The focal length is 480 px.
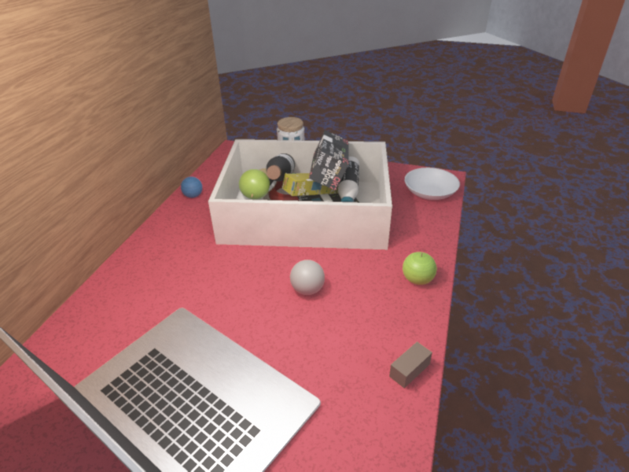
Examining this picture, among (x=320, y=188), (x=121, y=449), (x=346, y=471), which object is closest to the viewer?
(x=121, y=449)

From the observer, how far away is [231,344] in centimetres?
86.7

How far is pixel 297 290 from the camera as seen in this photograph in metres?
0.955

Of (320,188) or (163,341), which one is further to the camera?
(320,188)

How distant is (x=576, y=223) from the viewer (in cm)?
247.7

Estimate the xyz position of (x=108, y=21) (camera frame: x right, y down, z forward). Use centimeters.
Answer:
(-41.6, -43.2, 95.9)

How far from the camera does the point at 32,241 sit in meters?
0.872

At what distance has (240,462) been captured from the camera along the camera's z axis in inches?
27.38

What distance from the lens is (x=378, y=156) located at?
127.1 cm

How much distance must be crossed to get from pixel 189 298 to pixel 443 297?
520 millimetres

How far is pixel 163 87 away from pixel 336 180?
0.498 metres

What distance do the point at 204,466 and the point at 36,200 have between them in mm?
556

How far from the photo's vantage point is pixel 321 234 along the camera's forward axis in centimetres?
108.1

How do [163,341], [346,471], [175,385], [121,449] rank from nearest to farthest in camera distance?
[121,449] → [346,471] → [175,385] → [163,341]

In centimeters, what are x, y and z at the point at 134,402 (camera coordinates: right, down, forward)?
(-29.3, 27.1, 77.6)

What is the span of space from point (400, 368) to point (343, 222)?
370mm

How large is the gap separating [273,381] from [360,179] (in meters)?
0.683

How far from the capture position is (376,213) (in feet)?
3.394

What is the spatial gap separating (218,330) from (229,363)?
0.306 ft

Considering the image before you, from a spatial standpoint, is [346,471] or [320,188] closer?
[346,471]

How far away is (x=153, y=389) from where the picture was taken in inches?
31.35

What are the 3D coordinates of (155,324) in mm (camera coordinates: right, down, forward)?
(-309, 172, 925)
